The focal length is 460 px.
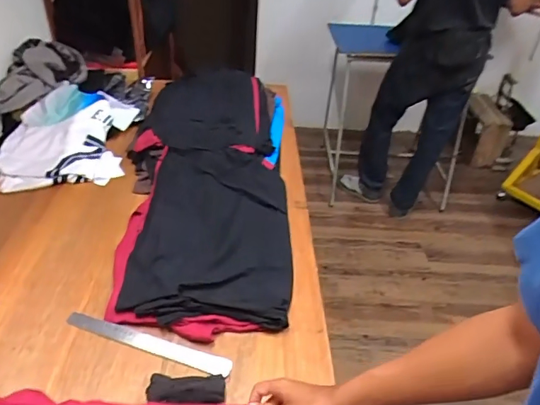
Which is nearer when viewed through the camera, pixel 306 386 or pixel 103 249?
pixel 306 386

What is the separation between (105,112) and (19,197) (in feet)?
1.29

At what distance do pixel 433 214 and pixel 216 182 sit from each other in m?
1.79

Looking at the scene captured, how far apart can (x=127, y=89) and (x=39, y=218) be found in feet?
2.20

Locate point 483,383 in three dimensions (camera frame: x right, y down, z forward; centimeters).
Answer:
(22.1, 18.8, 49.5)

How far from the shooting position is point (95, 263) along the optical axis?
38.05 inches

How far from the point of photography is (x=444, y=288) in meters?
2.15

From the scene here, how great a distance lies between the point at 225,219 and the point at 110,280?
1.011ft

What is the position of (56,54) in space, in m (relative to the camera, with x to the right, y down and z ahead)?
(-0.662, -0.461, 1.389)

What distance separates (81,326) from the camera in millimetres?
842

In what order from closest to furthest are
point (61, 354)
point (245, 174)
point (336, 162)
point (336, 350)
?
1. point (61, 354)
2. point (245, 174)
3. point (336, 350)
4. point (336, 162)

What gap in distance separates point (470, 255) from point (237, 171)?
160.7 cm

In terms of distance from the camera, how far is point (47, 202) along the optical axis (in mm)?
1111

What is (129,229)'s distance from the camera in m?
1.06

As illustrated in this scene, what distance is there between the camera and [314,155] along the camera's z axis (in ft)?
9.64

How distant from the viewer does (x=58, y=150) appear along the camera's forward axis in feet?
4.17

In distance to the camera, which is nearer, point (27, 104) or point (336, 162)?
point (27, 104)

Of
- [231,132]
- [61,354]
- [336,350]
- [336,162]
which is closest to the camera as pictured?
[61,354]

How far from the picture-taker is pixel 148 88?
1.57 m

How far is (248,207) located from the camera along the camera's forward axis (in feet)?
3.64

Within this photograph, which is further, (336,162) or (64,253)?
(336,162)

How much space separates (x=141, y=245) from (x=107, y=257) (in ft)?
0.29

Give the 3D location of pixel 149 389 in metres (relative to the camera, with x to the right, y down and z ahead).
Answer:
(-0.195, 0.302, 0.735)
